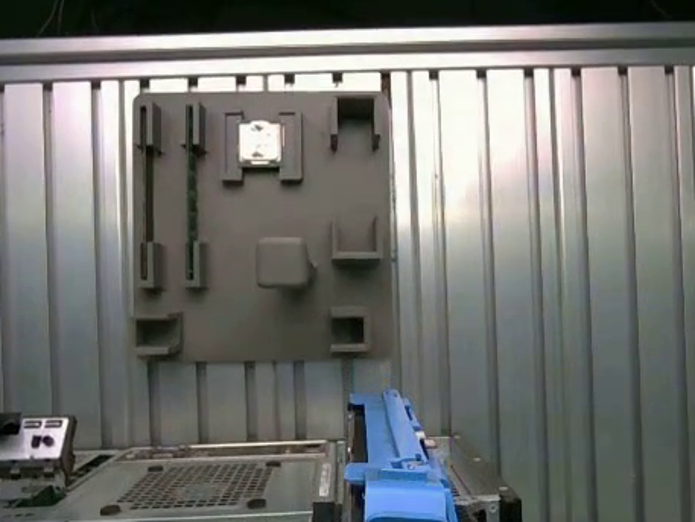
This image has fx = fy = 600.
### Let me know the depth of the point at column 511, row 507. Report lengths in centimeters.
31.4 centimeters

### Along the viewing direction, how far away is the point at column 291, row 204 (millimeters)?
489 millimeters

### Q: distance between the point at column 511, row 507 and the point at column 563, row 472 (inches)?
7.8 inches

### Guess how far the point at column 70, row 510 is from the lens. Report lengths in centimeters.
32.9 centimeters

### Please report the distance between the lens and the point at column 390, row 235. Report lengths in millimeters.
493 millimeters

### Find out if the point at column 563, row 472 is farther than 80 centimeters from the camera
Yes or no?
no

